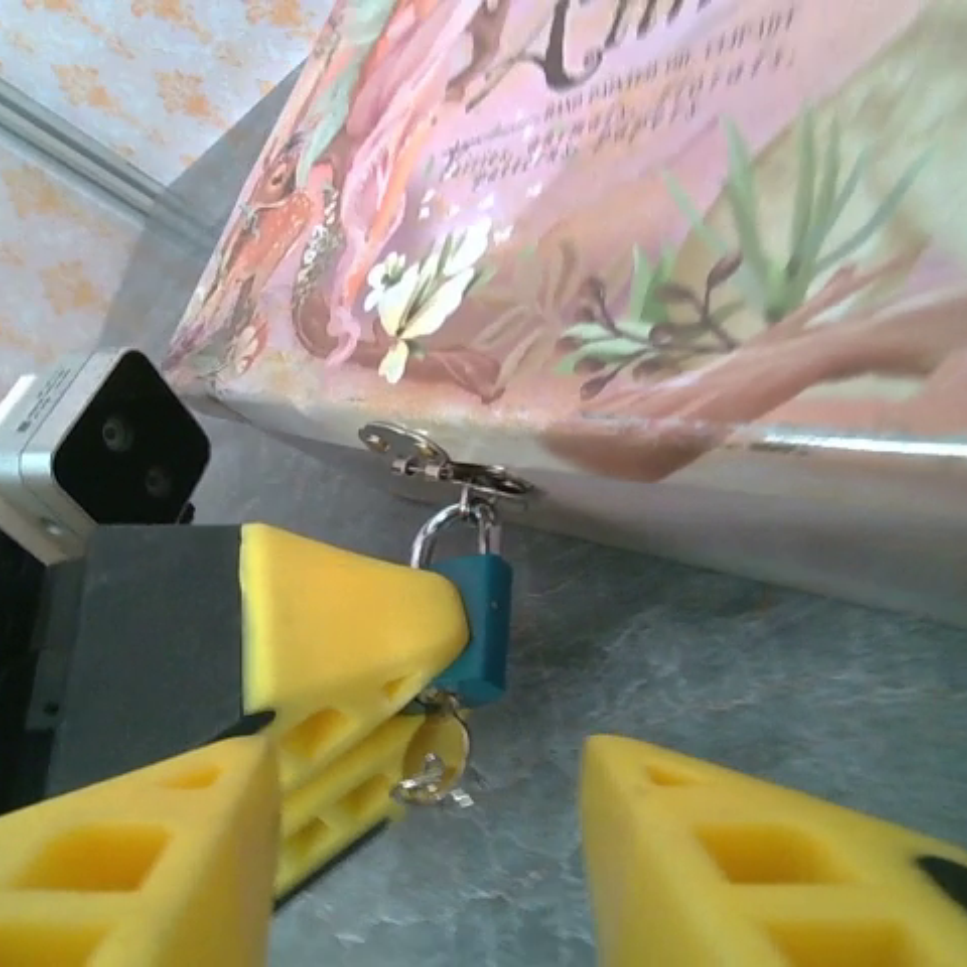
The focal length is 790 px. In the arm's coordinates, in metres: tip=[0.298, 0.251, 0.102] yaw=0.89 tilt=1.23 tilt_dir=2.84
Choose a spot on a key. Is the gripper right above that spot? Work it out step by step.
Key: pixel (442, 762)
Spot straight below the gripper: (442, 775)
Offset right in the picture ≈ -0.037 m
Offset up in the picture ≈ 0.016 m
Picture right, in the arm's axes = (cos(yaw), sin(yaw)) = (cos(0.89), sin(0.89)) = (0.629, 0.777)
Picture up, in the arm's axes = (-sin(yaw), cos(yaw)) = (-0.777, 0.629)
Move = offset right × picture right + offset up × picture up = -0.037 × (0.629, 0.777) + 0.016 × (-0.777, 0.629) = (-0.036, -0.019) m
Goal = tip + move = (0.298, 0.251) + (-0.036, -0.019) = (0.262, 0.232) m
Length of the move = √((-0.036)² + (-0.019)²) = 0.041 m
Lined up (within 0.02 m)? 0.041 ≥ 0.02, so no
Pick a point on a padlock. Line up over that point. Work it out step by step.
Padlock: pixel (480, 623)
Spot straight below the gripper: (442, 775)
Offset right in the picture ≈ -0.017 m (measured in the arm's xy plane; from this camera angle, the point appears right of the landing spot)
Offset up in the picture ≈ 0.034 m
Picture right, in the arm's axes = (cos(yaw), sin(yaw)) = (cos(0.89), sin(0.89)) = (0.629, 0.777)
Picture up, in the arm's axes = (-sin(yaw), cos(yaw)) = (-0.777, 0.629)
Move = offset right × picture right + offset up × picture up = -0.017 × (0.629, 0.777) + 0.034 × (-0.777, 0.629) = (-0.037, 0.008) m
Goal = tip + move = (0.298, 0.251) + (-0.037, 0.008) = (0.261, 0.259) m
Length of the move = √((-0.037)² + 0.008²) = 0.038 m
Lined up to begin with (within 0.02 m)? 0.038 ≥ 0.02, so no
